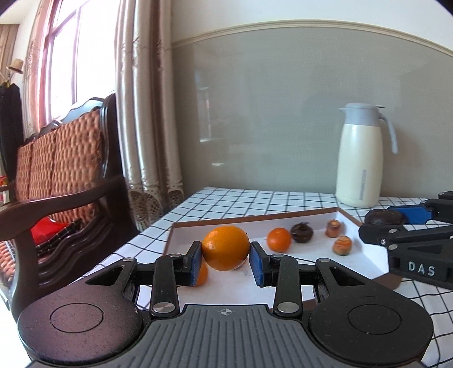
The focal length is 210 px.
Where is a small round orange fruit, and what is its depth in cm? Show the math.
Location: (225, 247)
Edge pixels: (225, 225), (225, 270)
Size in the image = 270 - 225 = 45 px
True size ~ 3.2 cm
Depth = focal length * true size / size in the image = 210 * 3.2 / 45 = 14.9 cm
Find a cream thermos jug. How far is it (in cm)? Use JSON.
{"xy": [361, 153], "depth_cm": 44.6}
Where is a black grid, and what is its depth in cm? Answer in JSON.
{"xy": [211, 203], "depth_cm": 59.4}
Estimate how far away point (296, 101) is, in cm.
58.3
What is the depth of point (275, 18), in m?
0.51
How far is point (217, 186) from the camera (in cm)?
76.0
